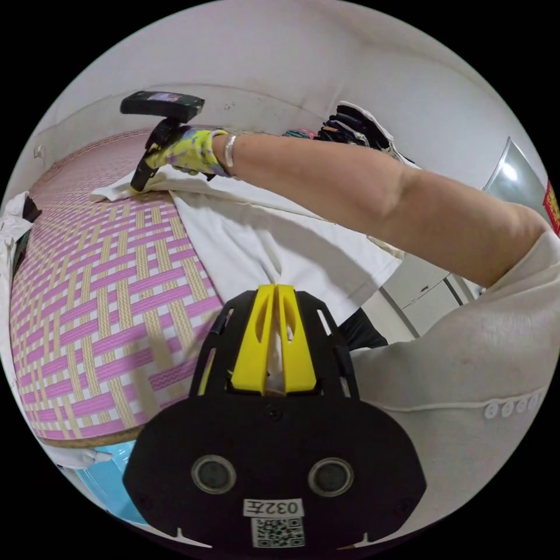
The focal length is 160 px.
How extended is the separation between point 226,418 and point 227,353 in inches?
1.27

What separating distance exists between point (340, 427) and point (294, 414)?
17 millimetres

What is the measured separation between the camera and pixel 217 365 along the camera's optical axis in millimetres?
67

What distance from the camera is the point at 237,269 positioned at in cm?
21.8

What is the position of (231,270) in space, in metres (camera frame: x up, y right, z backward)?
(0.020, -0.067, -0.214)

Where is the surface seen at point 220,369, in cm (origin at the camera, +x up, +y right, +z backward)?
(-3.7, -2.8, -6.5)

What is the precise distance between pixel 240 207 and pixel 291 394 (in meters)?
0.33

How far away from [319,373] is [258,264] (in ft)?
0.63

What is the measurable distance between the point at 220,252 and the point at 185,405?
21.1 cm

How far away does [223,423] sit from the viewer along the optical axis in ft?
0.14

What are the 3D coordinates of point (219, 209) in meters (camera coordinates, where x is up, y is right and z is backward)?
(0.148, -0.122, -0.285)

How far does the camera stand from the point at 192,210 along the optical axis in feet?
0.85

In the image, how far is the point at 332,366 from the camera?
0.224 feet

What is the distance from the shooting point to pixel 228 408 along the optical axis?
0.05 meters

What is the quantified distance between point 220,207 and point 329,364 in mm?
326

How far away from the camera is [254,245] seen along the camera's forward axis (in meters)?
0.26

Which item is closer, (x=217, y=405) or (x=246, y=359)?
(x=217, y=405)

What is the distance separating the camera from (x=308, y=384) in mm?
62

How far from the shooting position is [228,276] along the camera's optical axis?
207 mm

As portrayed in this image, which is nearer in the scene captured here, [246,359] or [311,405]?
[311,405]

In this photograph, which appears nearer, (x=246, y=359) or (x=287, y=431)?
(x=287, y=431)
